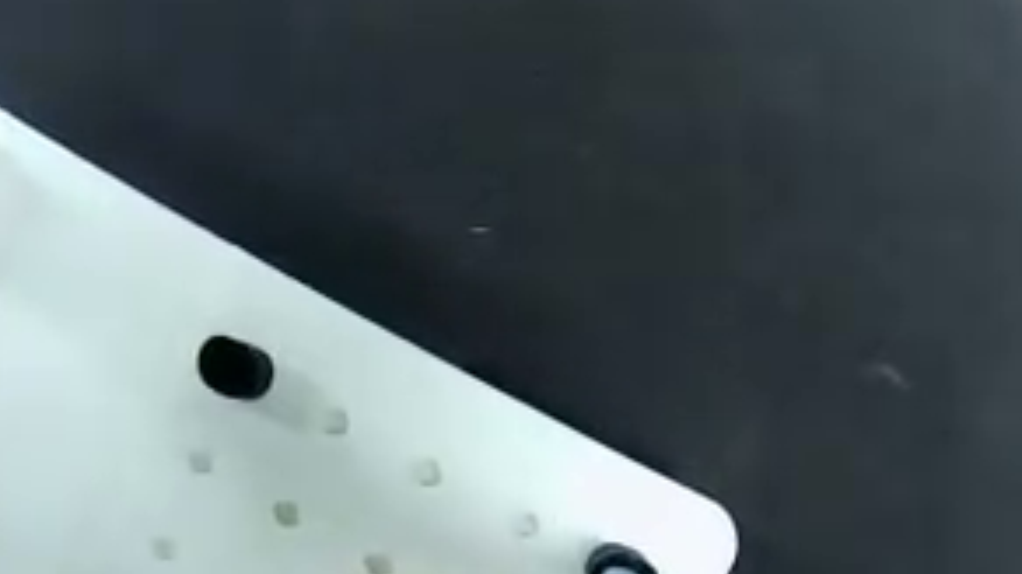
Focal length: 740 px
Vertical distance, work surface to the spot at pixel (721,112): 0.0 cm
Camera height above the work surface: 14.3 cm
